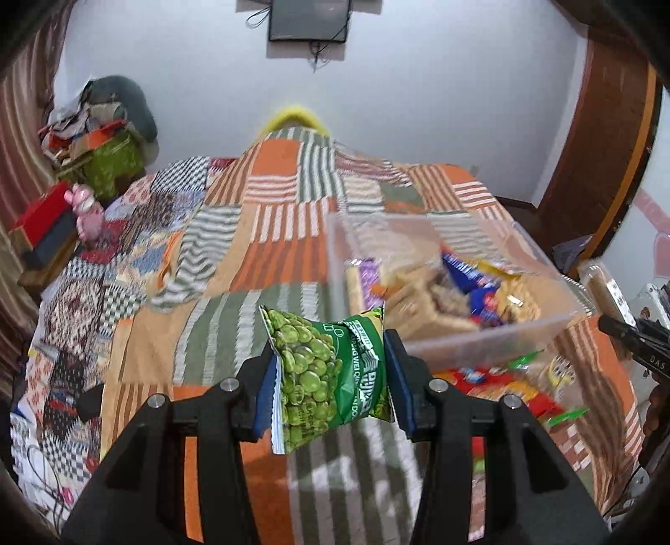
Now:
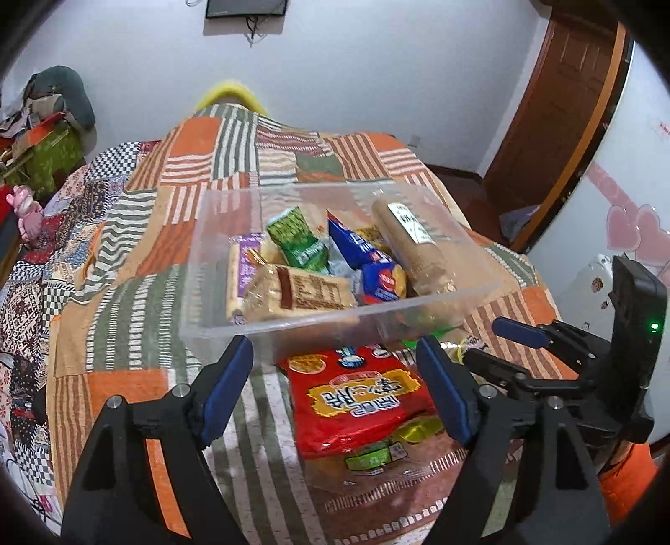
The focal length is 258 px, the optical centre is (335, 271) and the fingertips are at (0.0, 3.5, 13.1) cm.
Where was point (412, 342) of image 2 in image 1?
[514, 362]
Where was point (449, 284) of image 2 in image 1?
[539, 310]
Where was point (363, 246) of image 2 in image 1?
[469, 274]
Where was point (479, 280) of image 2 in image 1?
[560, 308]
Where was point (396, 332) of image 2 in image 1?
[503, 353]
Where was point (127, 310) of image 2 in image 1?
[231, 325]
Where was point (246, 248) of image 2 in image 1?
[366, 272]
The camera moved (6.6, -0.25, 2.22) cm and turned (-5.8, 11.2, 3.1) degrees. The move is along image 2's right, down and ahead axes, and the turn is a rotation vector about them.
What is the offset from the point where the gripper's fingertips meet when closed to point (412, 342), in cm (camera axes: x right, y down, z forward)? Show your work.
In image 1: (514, 362)
Lens distortion: too large to triangulate
Depth ≈ 23.1 cm
Right of the camera ≈ 7.3 cm
Down from the camera ≈ 6.8 cm
From the fingertips = (right, down, depth) - fingertips = (7.3, 6.8, 23.1) - (0.0, 3.5, 13.1) = (7.3, 3.3, 10.0) cm
If I closed now, would that point be between the fingertips? no
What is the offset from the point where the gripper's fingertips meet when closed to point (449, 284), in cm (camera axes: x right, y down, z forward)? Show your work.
In image 1: (539, 310)
Lens distortion: too large to triangulate
Depth ≈ 21.2 cm
Right of the camera ≈ 10.1 cm
Down from the camera ≈ 1.1 cm
From the fingertips = (right, down, depth) - fingertips = (10.1, 1.1, 21.2) - (0.0, 3.5, 13.1) = (10.1, -2.4, 8.1) cm
If I closed now, would that point be between the fingertips? no
